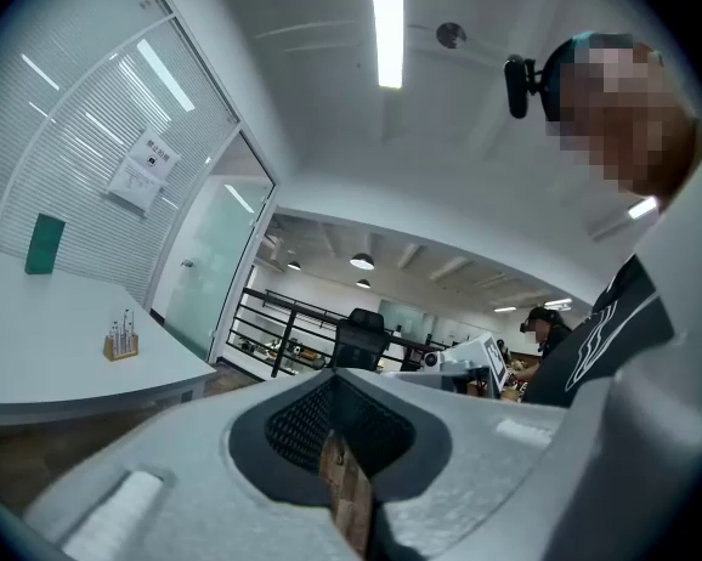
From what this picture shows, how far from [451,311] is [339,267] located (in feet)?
13.26

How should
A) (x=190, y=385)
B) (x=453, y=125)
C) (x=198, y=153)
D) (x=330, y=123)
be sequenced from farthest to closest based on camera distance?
1. (x=330, y=123)
2. (x=453, y=125)
3. (x=198, y=153)
4. (x=190, y=385)

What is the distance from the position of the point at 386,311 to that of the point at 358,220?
4.23 m

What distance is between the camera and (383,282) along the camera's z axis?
19.772 ft

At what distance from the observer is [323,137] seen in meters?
2.48

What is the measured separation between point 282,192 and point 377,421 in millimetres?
2740

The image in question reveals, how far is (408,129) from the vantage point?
212.5cm

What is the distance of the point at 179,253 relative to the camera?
1.96m

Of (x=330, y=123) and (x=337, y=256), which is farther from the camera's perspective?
(x=337, y=256)

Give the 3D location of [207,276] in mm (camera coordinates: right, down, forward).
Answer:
(-1800, -50, 1918)

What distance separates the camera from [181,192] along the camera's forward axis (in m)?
0.97

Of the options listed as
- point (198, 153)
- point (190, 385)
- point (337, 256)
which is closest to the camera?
point (190, 385)

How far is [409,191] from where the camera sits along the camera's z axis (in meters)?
2.26

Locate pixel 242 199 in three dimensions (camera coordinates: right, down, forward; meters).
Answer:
(-1.447, -1.094, 2.103)

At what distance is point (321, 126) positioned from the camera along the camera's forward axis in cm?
229.7

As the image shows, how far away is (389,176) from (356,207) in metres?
0.69

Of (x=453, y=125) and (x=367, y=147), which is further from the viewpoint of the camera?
(x=367, y=147)

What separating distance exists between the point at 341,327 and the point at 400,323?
4.49 meters

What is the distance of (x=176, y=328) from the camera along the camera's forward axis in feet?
5.85

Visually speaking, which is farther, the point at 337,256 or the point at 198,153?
the point at 337,256

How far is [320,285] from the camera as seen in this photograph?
5.83m

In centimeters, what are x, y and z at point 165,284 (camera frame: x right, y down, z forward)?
(-260.2, 7.0, 187.4)

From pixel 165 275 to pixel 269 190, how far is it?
1944 mm
